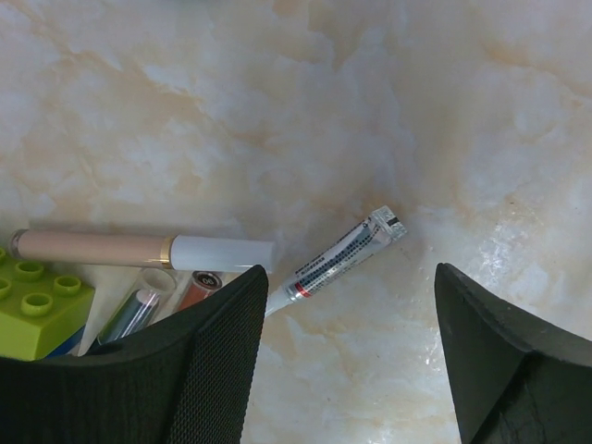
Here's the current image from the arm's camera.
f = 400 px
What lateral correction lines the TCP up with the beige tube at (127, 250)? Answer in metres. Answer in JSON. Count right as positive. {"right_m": -0.088}
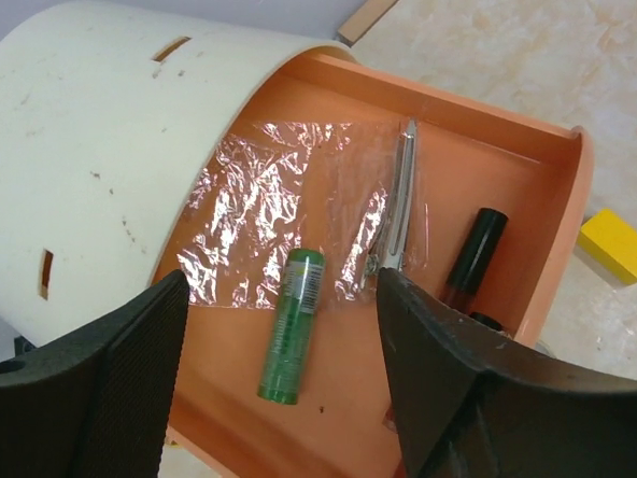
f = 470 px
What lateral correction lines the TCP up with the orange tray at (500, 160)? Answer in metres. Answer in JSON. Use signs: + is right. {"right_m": 0.101}
